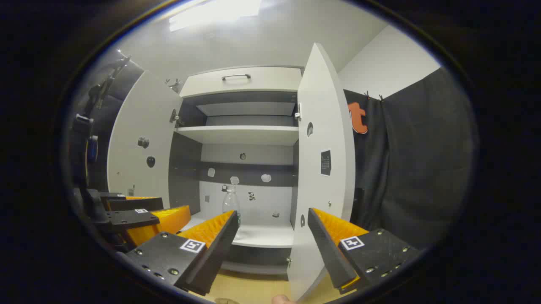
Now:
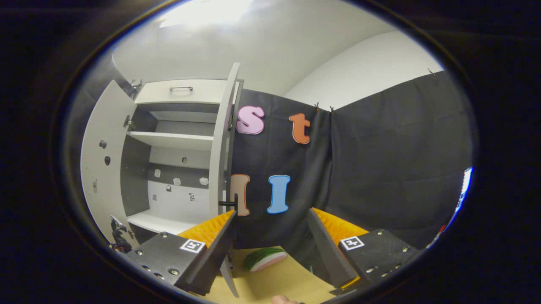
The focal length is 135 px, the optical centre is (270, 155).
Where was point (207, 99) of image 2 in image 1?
[268, 86]
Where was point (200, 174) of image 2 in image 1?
[261, 171]
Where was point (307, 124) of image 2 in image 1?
[363, 113]
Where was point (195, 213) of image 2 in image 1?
[254, 212]
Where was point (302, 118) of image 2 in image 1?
[357, 106]
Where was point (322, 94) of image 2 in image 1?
[367, 82]
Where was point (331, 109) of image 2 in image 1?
[380, 97]
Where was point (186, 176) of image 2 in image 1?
[245, 174]
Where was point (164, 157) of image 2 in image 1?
[218, 155]
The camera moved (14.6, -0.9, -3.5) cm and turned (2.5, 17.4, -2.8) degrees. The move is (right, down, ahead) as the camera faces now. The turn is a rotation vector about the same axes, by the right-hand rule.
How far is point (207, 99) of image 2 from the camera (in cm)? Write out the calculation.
Same point in image 1: (268, 86)
Lens distortion: too large to triangulate
Estimated depth ≈ 46.7 cm
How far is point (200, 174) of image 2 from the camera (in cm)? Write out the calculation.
Same point in image 1: (261, 171)
Lens distortion: too large to triangulate
Estimated depth ≈ 72.4 cm
